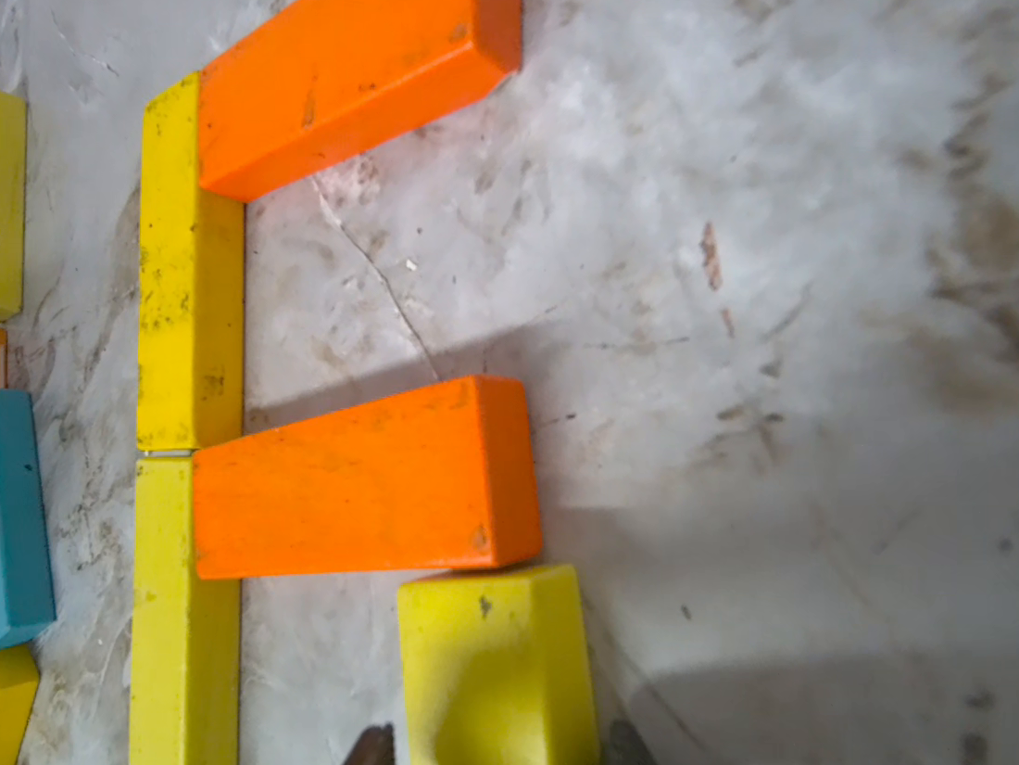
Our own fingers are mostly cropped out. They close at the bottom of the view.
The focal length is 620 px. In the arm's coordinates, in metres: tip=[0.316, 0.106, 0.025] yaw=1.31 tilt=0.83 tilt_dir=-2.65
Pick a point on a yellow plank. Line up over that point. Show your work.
Yellow plank: pixel (499, 671)
Spot straight below the gripper: (503, 760)
Error right in the image ~ 0.002 m
Error up in the image ~ 0.013 m
Image right, in the arm's axes = (cos(yaw), sin(yaw)) = (cos(1.31), sin(1.31)) = (0.258, 0.966)
Image up, in the arm's axes = (-sin(yaw), cos(yaw)) = (-0.966, 0.258)
Move = error right * image right + error up * image up = 0.002 * (0.258, 0.966) + 0.013 * (-0.966, 0.258) = (-0.012, 0.005) m
New position = tip + move = (0.316, 0.106) + (-0.012, 0.005) = (0.304, 0.111) m
Distance to move = sqrt((-0.012)**2 + 0.005**2) = 0.013 m
Lined up already (within 0.02 m)? 0.013 < 0.02, so yes
